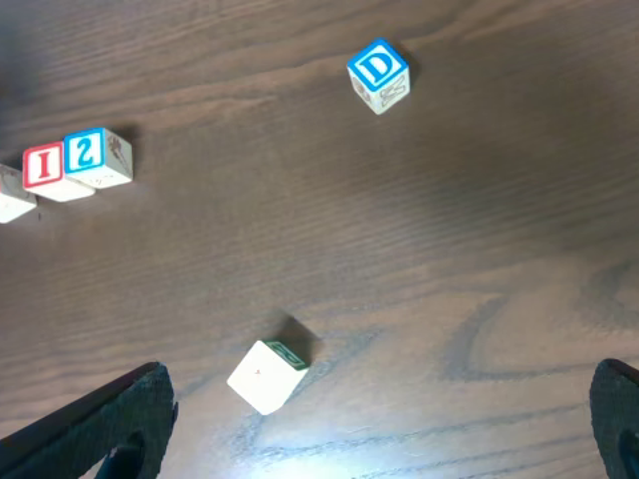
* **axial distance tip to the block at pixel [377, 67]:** 22.5 cm
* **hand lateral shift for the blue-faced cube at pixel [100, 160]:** left by 18.4 cm
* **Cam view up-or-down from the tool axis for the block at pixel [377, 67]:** up
